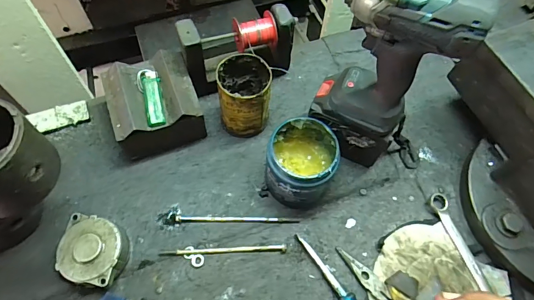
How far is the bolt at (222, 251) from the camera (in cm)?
48.6
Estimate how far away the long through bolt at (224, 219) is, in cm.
50.5
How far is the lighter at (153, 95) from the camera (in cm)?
50.6
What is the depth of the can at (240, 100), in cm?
54.0
